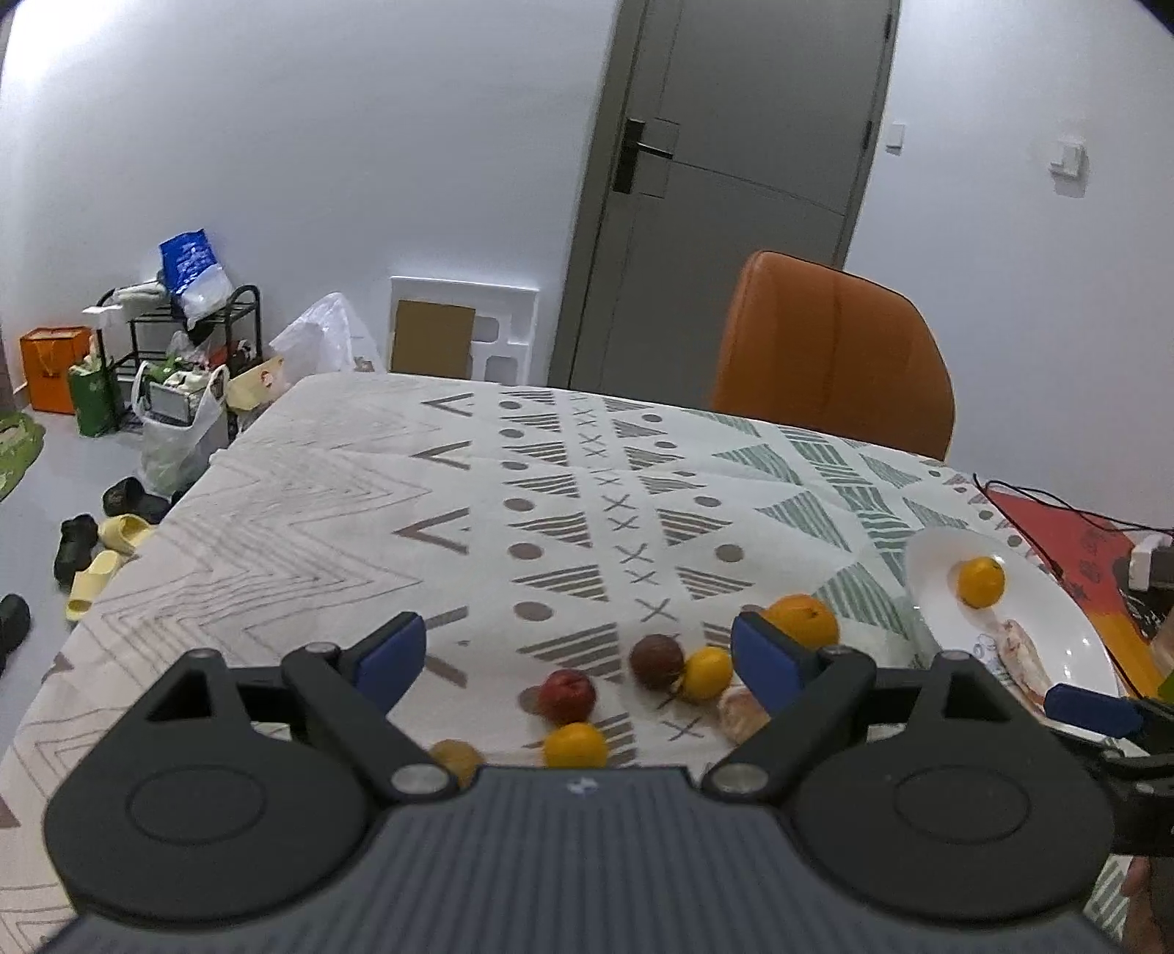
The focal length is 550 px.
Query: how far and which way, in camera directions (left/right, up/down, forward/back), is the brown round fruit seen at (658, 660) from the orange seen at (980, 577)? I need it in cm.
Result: Left 25.0 centimetres, then down 1.3 centimetres, then back 7.8 centimetres
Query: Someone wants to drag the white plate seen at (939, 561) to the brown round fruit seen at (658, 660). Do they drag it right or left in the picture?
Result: Left
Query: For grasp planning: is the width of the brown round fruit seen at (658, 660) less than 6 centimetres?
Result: Yes
